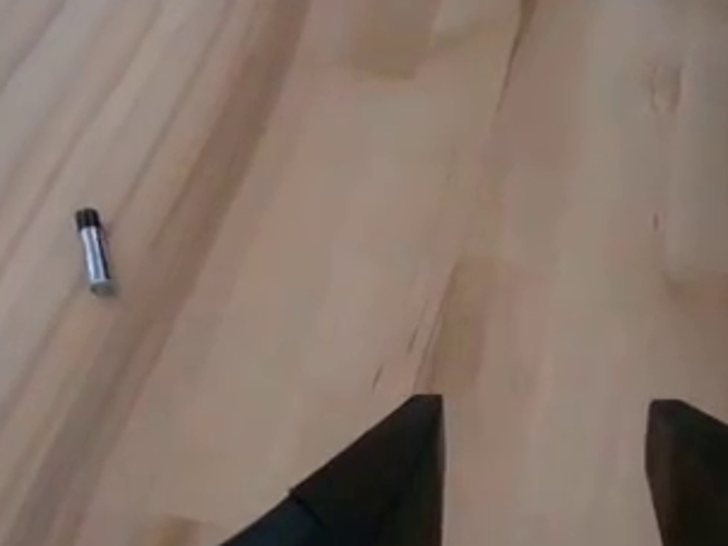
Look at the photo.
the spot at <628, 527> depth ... 28.1 centimeters
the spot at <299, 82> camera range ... 42.3 centimeters
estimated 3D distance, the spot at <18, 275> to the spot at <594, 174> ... 27.1 centimeters
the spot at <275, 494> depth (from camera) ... 30.5 centimeters
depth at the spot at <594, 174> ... 37.2 centimeters
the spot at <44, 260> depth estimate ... 37.6 centimeters
